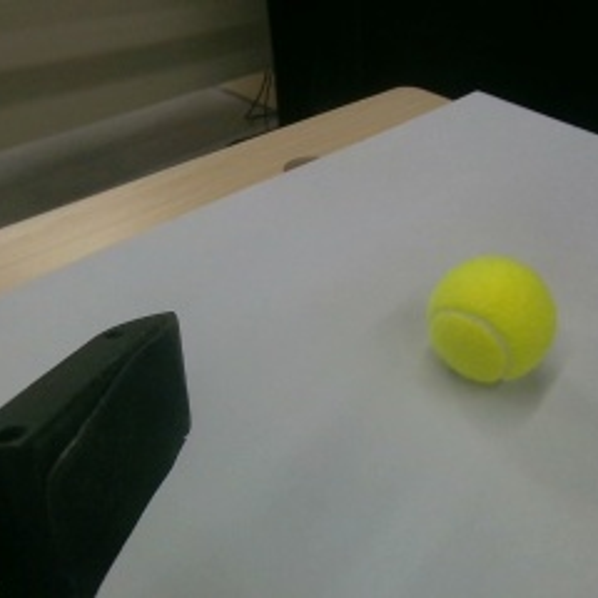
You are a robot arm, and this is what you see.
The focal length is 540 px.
Q: Straight-line distance, the white table sheet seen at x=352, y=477 to the fuzzy yellow-green tennis ball seen at x=494, y=322? I need it in cm. Number only.
A: 9.8
Q: How wide is the fuzzy yellow-green tennis ball from the gripper's point of view? I need it in cm. Number only.
A: 6.5
